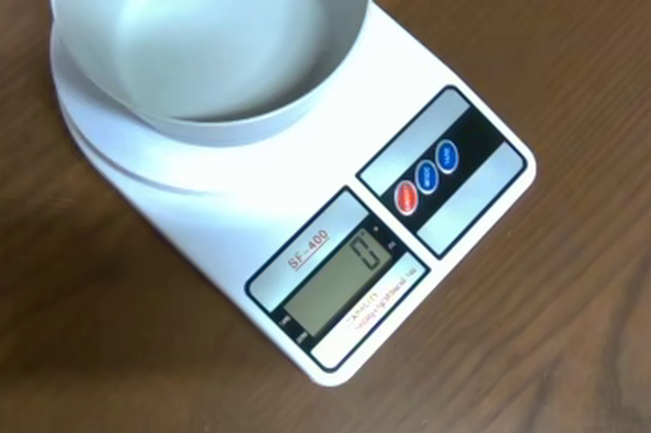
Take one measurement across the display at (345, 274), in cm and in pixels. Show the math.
True span ≈ 5.1 cm
Endpoints: (298, 322), (378, 242)
Span in pixels = √((378 - 298)² + (322 - 242)²) = 113 px
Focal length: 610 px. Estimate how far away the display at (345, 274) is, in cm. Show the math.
Distance = focal length × true span / span in pixels = 610 × 5.1 / 113 = 27.5 cm
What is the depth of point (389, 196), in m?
0.278
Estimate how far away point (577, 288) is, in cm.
29.5
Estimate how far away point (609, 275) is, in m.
0.297
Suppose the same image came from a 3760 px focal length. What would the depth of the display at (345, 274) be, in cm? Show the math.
Distance = focal length × true span / span in pixels = 3760 × 5.1 / 113 = 169.7 cm
